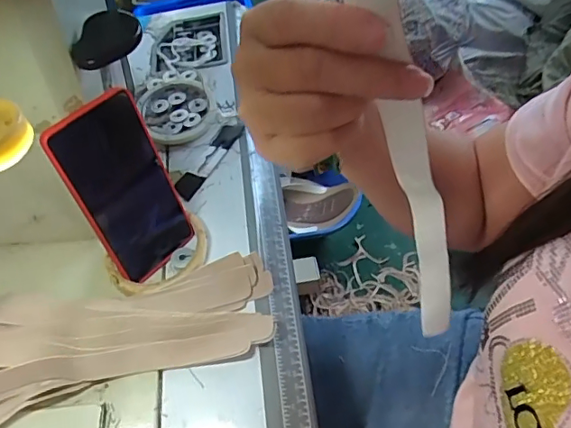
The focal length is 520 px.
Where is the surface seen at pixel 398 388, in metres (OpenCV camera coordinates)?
(0.107, 0.166, 0.517)

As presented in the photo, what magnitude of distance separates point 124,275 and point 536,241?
0.32 metres

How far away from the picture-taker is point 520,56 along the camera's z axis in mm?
1466

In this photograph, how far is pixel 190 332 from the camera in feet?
1.40

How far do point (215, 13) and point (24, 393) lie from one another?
20.44 inches

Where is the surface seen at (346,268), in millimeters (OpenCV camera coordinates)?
(152, 134, 1329)

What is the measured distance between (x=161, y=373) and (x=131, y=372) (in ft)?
0.08

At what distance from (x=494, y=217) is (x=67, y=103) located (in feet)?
1.08

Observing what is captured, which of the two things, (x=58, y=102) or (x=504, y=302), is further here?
(x=58, y=102)

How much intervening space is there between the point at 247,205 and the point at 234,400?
18.8 centimetres

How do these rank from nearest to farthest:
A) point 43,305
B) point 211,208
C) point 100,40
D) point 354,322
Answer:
point 100,40, point 43,305, point 211,208, point 354,322

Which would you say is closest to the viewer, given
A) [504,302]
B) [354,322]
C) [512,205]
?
[504,302]

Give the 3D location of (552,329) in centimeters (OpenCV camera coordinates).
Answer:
(12.4, 5.3, 25.4)

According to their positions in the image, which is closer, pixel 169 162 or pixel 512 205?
pixel 512 205

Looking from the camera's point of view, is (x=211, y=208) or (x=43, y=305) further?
(x=211, y=208)

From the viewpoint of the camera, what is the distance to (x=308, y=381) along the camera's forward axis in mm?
435

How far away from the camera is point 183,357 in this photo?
42.1 cm

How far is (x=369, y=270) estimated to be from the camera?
1.31 meters

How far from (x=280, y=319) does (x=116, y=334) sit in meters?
0.14

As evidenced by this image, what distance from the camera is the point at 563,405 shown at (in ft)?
0.78

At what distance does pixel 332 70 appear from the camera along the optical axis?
19.0 centimetres

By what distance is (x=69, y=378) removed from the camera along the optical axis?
40.8cm

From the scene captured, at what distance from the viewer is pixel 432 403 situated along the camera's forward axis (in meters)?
0.51
